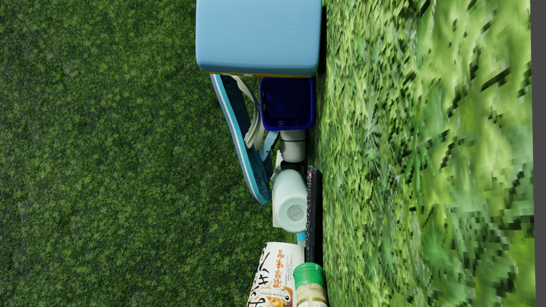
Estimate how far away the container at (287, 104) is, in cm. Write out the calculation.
Edge pixels: (260, 103), (315, 103)
Real span parallel to the image plane ≈ 9.1 cm
Apparent span = 315 - 260 = 55 px
Focal length ≈ 390 px
Depth = focal length * real span / apparent span = 390 * 9.1 / 55 = 64.5 cm
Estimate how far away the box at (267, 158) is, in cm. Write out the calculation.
Edge pixels: (275, 131), (267, 179)
Real span parallel to the image plane ≈ 10.4 cm
Apparent span = sqrt((275 - 267)^2 + (179 - 131)^2) = 49 px
Depth = focal length * real span / apparent span = 390 * 10.4 / 49 = 82.8 cm
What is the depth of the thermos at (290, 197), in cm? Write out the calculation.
Edge pixels: (289, 169), (289, 232)
Real span parallel to the image plane ≈ 11.4 cm
Apparent span = 232 - 169 = 63 px
Depth = focal length * real span / apparent span = 390 * 11.4 / 63 = 70.6 cm
